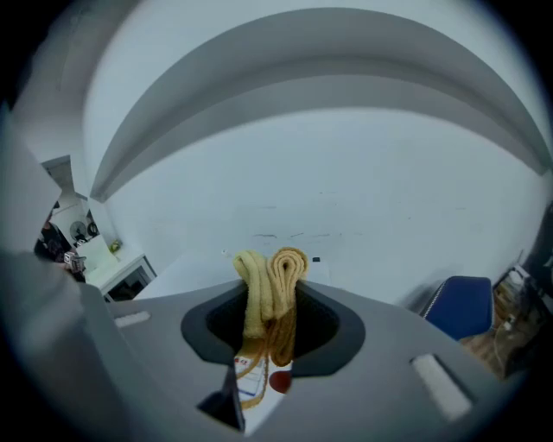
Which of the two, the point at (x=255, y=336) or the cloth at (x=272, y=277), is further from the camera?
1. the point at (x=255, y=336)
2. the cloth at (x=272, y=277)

2. the cloth at (x=272, y=277)

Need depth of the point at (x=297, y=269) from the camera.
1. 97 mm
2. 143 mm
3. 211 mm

1. 97 mm

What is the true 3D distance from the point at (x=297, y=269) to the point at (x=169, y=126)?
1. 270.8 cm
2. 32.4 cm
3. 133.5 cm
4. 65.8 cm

4. 65.8 cm

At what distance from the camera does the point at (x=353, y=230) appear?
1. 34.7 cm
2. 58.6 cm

1. 34.7 cm

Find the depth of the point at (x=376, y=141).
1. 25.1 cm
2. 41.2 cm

1. 25.1 cm

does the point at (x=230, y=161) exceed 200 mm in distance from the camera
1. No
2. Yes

2. Yes

